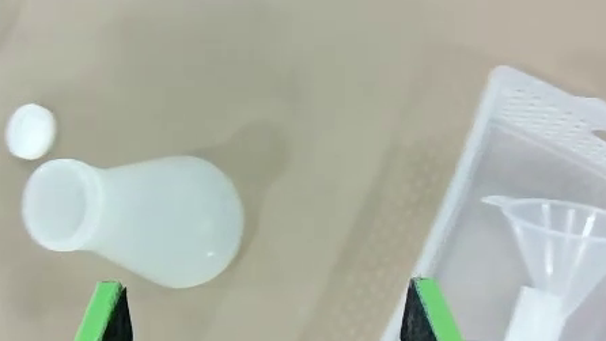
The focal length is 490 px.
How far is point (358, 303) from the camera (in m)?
0.348
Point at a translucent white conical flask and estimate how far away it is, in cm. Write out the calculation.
Position in the image: (147, 219)
Edge pixels: (133, 163), (133, 271)
Apparent size = 271 − 163 = 108 px
Actual size ≈ 6.6 cm
Distance from the camera = focal length × actual size ÷ apparent size = 490 × 6.6 ÷ 108 = 29.9 cm
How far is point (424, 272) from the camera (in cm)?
28.1
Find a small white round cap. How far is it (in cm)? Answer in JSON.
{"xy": [31, 129], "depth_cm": 44.8}
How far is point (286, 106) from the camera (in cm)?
39.0
